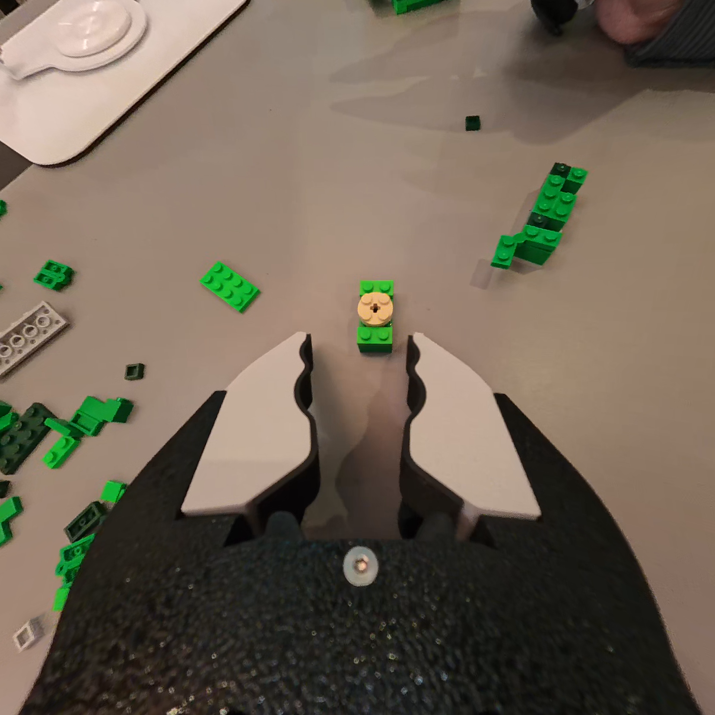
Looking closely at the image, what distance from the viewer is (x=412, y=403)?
10.5 centimetres

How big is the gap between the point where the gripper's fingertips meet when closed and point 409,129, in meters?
0.143

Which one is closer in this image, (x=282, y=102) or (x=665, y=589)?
(x=665, y=589)

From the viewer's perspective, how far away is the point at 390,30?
215 mm

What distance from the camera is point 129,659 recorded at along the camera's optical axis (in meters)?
0.040

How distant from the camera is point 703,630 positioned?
0.344ft

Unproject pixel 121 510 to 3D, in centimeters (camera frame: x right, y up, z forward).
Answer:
(-4.8, -3.1, 6.1)

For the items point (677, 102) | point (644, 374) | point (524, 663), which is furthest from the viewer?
point (677, 102)

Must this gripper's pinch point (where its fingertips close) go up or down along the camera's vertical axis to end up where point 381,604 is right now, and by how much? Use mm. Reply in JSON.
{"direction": "down", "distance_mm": 46}

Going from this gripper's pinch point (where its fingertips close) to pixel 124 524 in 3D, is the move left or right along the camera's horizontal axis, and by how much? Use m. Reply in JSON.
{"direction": "left", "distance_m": 0.046}

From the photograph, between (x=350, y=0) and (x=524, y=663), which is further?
(x=350, y=0)

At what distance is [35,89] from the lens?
0.232 m

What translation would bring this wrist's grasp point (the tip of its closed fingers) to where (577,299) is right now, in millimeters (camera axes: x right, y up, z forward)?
(106, 19, 0)

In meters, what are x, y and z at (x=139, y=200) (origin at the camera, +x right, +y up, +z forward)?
(-0.141, 0.102, 0.194)

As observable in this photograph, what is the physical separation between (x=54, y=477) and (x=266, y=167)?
8.07 inches

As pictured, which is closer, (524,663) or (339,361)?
(524,663)

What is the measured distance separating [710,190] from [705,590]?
182 millimetres

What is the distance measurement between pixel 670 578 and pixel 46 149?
0.416 m

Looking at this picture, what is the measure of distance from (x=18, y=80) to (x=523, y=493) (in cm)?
42.9

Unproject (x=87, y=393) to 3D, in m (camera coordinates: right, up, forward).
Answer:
(-0.142, -0.019, 0.157)

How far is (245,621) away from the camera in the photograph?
4.3cm

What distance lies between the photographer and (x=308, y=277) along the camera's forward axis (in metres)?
0.164

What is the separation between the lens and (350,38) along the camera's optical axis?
217mm

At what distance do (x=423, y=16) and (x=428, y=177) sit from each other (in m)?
0.147

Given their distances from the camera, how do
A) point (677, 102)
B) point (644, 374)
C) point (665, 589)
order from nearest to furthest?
point (665, 589) < point (644, 374) < point (677, 102)

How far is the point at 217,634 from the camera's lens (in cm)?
4.2

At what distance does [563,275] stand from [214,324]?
181mm
